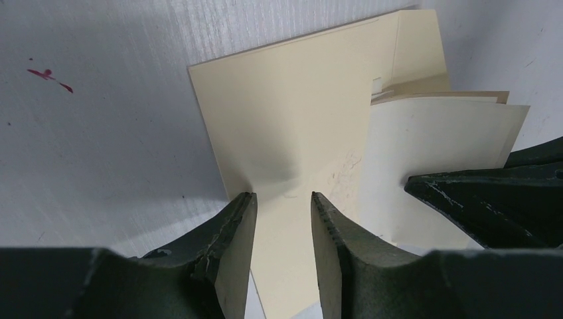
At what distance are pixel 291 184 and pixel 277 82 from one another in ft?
0.198

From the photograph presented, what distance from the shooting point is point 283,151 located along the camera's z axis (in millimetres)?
150

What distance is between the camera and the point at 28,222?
0.344 ft

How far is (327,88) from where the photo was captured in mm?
144

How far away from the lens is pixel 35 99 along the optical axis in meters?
0.089

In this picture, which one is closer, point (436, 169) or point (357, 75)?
point (357, 75)

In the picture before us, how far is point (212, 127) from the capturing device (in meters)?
0.124

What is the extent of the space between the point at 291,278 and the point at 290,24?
0.174 m

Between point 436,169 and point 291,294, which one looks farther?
point 291,294

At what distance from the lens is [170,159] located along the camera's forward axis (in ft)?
0.399

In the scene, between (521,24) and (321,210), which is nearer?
(321,210)

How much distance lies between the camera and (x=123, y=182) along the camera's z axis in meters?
0.116

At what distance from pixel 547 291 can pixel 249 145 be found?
119 millimetres

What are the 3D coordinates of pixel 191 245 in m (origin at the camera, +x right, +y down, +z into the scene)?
(-0.026, 0.023, 0.078)

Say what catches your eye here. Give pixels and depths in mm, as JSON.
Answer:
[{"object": "envelope", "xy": [292, 113], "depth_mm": 142}]

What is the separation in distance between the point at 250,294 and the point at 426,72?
0.187 m

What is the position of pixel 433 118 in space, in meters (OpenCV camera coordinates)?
(0.088, -0.026, 0.170)

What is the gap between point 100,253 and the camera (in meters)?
0.033
